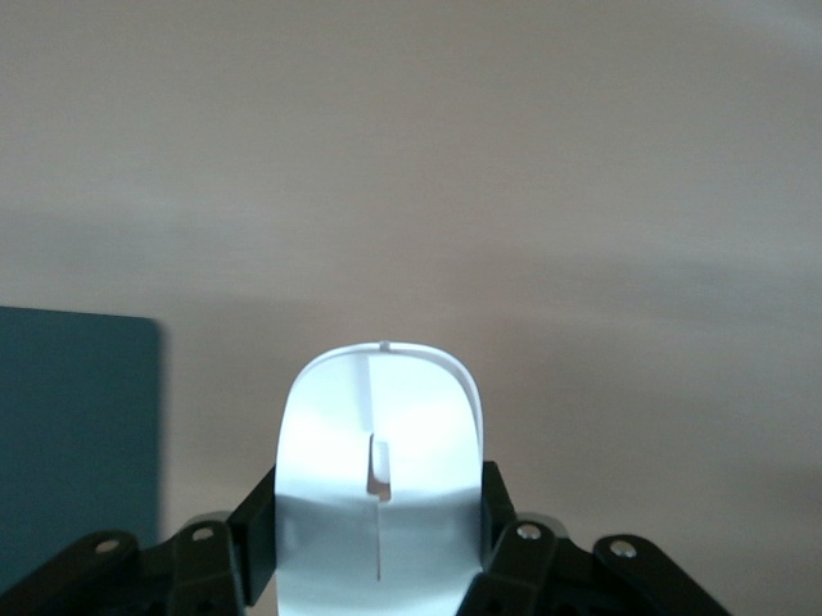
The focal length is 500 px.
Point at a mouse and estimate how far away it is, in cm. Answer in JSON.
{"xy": [378, 471], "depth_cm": 13.9}
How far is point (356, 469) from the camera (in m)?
0.14
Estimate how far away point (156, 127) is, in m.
0.28
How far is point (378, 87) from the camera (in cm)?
27.4
